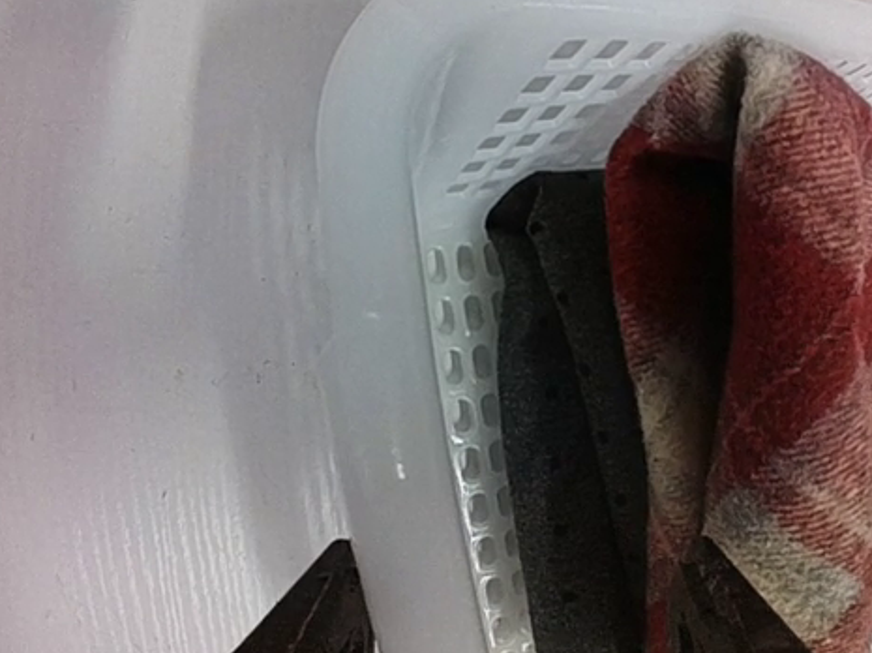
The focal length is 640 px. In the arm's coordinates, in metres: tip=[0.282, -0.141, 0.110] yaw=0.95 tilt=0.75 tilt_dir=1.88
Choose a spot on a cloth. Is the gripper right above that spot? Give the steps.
Cloth: at (814, 258)
Where the gripper would land: (359, 457)
Gap right in the picture ≈ 0.058 m
Gap up in the picture ≈ 0.053 m
Picture right, in the arm's axes = (cos(yaw), sin(yaw)) = (cos(0.95), sin(0.95)) = (0.582, 0.813)
Picture up, in the arm's axes = (-sin(yaw), cos(yaw)) = (-0.813, 0.582)
Move = gap right · picture right + gap up · picture up = 0.058 · (0.582, 0.813) + 0.053 · (-0.813, 0.582) = (-0.009, 0.078) m
Goal = tip + move = (0.282, -0.141) + (-0.009, 0.078) = (0.273, -0.063) m
Distance to move = √((-0.009)² + 0.078²) = 0.079 m
Lined up (within 0.02 m)? 0.079 ≥ 0.02, so no
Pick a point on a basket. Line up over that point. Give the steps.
Basket: at (501, 64)
Where the gripper would land: (359, 457)
Gap right in the picture ≈ 0.002 m
Gap up in the picture ≈ 0.087 m
Picture right, in the arm's axes = (cos(yaw), sin(yaw)) = (cos(0.95), sin(0.95)) = (0.582, 0.813)
Picture up, in the arm's axes = (-sin(yaw), cos(yaw)) = (-0.813, 0.582)
Move = gap right · picture right + gap up · picture up = 0.002 · (0.582, 0.813) + 0.087 · (-0.813, 0.582) = (-0.070, 0.052) m
Goal = tip + move = (0.282, -0.141) + (-0.070, 0.052) = (0.212, -0.089) m
Distance to move = √((-0.070)² + 0.052²) = 0.087 m
Lined up already (within 0.02 m)? 0.087 ≥ 0.02, so no
